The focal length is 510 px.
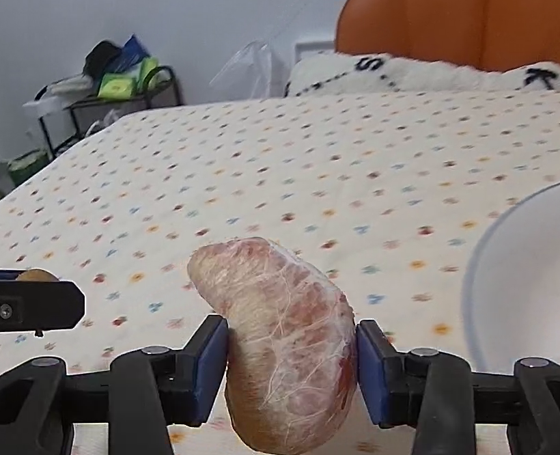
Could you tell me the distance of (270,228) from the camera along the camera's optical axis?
0.321 metres

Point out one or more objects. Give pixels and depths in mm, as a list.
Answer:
- white plate (519,248): 210 mm
- peeled pink pomelo segment (287,350): 130 mm

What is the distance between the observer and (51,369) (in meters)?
0.086

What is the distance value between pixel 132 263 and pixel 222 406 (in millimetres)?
141

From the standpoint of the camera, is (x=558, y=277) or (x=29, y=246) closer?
(x=558, y=277)

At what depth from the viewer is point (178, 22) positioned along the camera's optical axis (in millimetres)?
1824

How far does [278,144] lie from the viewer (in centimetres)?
43.6

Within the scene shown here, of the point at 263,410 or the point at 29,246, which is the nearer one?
the point at 263,410

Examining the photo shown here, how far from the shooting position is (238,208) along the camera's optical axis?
13.79 inches

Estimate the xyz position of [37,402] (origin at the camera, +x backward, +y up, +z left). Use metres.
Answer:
(-0.074, -0.029, 0.040)

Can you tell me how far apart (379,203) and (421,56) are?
0.573 m

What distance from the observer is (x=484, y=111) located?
42.1cm

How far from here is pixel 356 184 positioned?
1.143 ft

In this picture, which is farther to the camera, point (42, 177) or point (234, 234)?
point (42, 177)

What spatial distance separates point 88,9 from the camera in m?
1.898

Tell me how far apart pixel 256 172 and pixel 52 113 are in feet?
6.245

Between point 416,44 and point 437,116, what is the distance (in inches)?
16.84

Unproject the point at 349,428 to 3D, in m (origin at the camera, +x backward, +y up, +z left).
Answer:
(-0.186, -0.078, -0.026)
